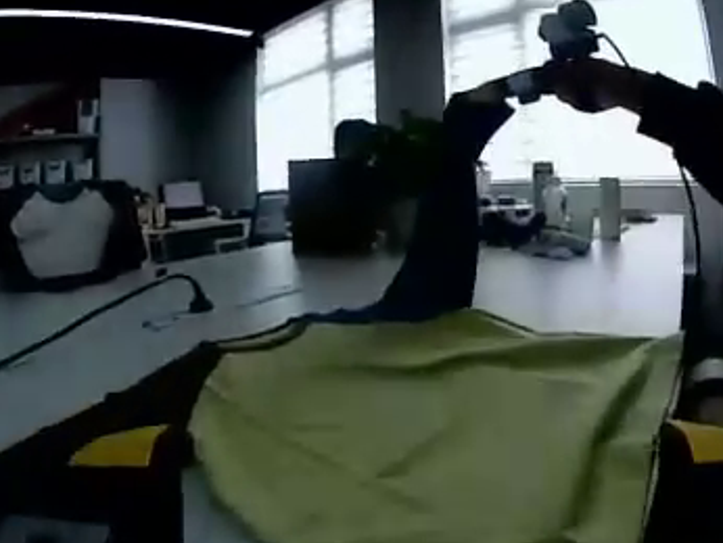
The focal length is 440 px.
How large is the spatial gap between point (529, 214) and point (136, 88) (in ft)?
17.22

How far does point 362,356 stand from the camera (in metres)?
0.40

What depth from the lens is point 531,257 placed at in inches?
34.49

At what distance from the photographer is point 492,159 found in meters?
2.66

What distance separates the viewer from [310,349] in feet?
1.42

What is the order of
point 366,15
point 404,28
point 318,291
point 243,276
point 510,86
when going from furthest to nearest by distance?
1. point 366,15
2. point 404,28
3. point 243,276
4. point 318,291
5. point 510,86

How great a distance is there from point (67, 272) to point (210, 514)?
101.9 cm

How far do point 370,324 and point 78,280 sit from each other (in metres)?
0.79

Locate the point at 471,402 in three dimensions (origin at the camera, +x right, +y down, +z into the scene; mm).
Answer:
(77, 96, 301)

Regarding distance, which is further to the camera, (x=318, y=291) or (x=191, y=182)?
(x=191, y=182)

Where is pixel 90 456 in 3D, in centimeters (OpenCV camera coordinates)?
(-6.9, 4.7, 8.7)

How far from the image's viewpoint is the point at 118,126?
4.47 m

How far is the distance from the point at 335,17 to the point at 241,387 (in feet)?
12.72

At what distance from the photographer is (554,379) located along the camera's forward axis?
1.017 ft

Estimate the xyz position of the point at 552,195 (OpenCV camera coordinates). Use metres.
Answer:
(0.484, -0.192, 1.026)

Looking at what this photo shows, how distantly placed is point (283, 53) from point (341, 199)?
3.55m

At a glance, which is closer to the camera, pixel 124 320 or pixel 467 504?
pixel 467 504

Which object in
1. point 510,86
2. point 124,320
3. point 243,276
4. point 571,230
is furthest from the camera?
point 571,230

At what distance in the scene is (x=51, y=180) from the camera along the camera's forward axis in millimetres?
3863

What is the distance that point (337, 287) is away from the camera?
2.422ft

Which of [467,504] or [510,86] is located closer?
[467,504]

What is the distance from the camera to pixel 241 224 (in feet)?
10.81

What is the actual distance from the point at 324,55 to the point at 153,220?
2.06 meters
